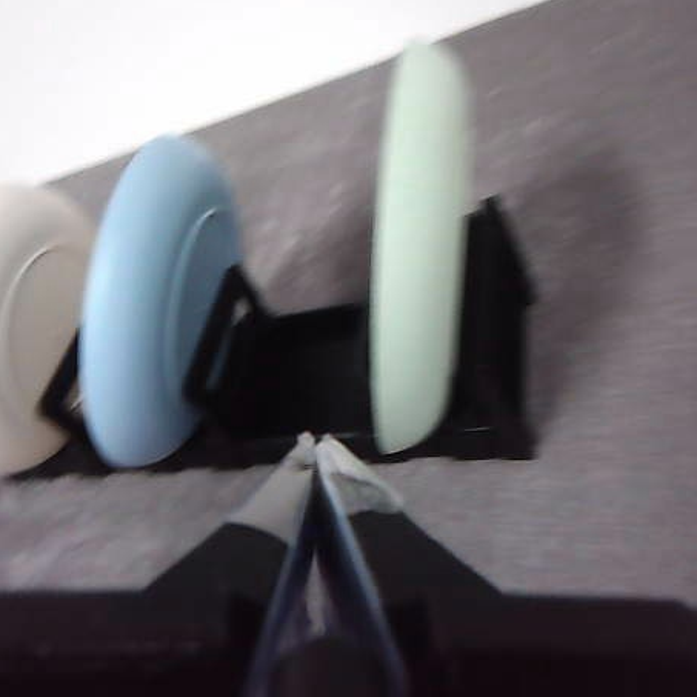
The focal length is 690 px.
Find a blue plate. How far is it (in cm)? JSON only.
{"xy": [170, 234], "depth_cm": 34.1}
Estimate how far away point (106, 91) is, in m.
0.81
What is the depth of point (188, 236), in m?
0.36
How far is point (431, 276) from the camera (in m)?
0.26
